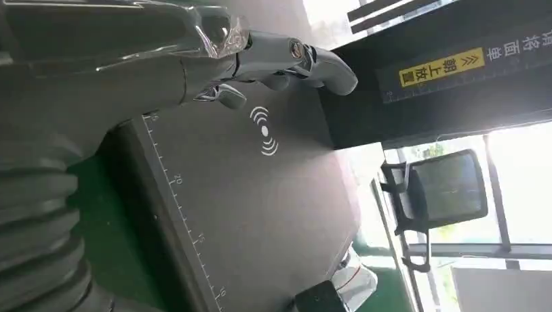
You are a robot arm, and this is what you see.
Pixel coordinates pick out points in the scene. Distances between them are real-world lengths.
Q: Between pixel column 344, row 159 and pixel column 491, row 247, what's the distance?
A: Somewhere around 218.7 centimetres.
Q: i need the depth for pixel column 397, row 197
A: Roughly 116.8 centimetres.
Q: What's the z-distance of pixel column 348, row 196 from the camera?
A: I'd say 51.1 centimetres.
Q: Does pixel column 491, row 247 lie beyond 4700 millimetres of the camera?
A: No.
